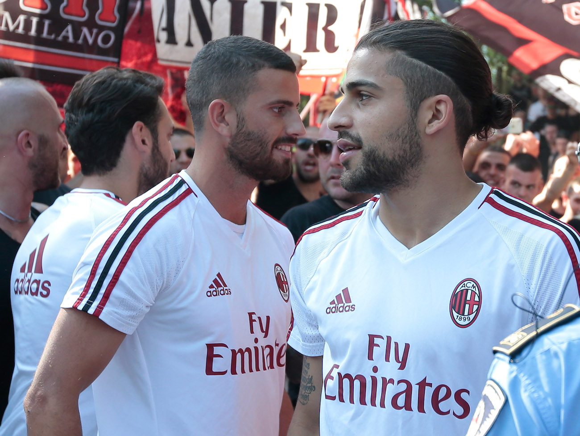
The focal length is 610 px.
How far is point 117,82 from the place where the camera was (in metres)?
3.09

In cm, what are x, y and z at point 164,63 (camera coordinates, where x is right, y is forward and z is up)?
(-105, 510, 130)

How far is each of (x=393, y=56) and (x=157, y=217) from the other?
1.00 meters

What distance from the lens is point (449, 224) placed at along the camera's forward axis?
1912 mm

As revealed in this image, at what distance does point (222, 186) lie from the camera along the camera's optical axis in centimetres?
248

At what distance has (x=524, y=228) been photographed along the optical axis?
180 cm

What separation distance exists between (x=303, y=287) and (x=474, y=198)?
2.11 feet

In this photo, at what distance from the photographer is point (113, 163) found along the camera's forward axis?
10.1 feet

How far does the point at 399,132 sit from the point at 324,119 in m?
3.35

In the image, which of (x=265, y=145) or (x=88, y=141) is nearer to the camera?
(x=265, y=145)

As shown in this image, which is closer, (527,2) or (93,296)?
(93,296)

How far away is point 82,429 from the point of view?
2391mm

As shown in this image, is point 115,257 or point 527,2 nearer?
point 115,257

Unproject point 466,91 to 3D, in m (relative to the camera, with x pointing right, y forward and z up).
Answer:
(0.59, 2.04, 0.42)

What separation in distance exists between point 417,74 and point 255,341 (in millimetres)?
1133

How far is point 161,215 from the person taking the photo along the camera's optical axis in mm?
2217

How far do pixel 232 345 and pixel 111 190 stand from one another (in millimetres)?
1219

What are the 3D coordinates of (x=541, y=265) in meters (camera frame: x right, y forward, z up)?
(0.71, 1.71, -0.13)

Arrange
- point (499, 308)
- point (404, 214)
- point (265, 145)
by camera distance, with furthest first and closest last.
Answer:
point (265, 145), point (404, 214), point (499, 308)

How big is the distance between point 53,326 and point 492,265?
1448 mm

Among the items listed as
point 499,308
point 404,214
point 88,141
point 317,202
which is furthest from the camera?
point 317,202

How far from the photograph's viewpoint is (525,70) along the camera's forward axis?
17.7 ft

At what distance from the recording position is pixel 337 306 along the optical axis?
6.39 ft
